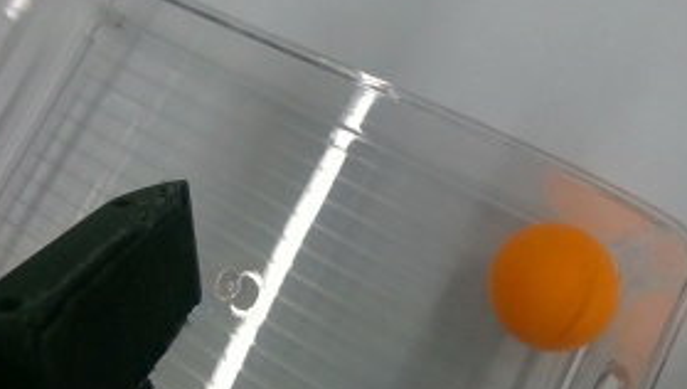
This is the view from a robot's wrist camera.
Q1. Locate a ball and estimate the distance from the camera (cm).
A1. 555,284, 15.2 cm

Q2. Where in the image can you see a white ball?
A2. Not in this picture.

